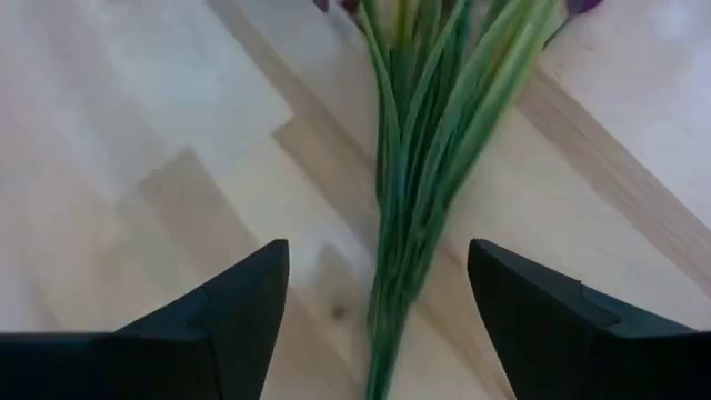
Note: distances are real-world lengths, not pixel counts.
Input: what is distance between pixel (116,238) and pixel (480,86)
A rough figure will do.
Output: Around 16 centimeters
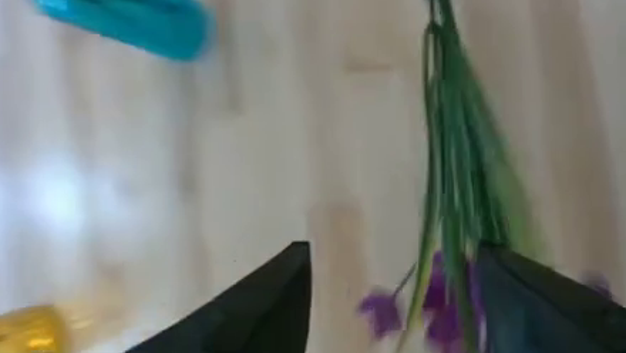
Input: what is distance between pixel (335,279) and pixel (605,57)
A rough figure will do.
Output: Around 23 centimeters
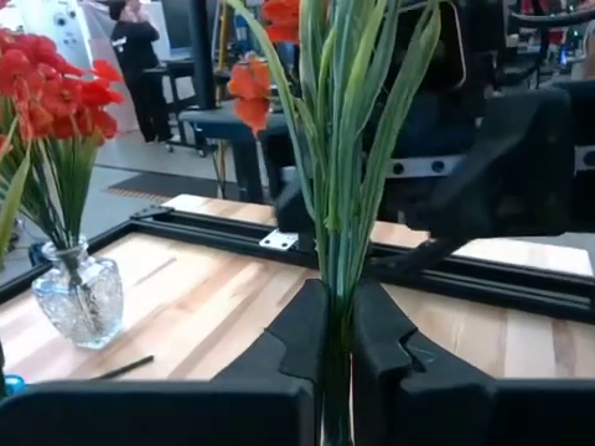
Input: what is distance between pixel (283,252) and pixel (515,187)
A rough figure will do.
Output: Around 46 centimeters
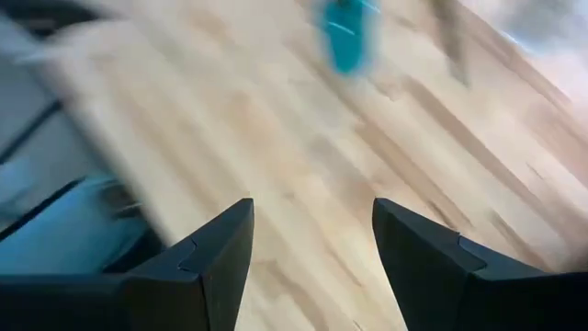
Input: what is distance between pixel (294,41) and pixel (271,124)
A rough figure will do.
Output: Around 12 centimeters
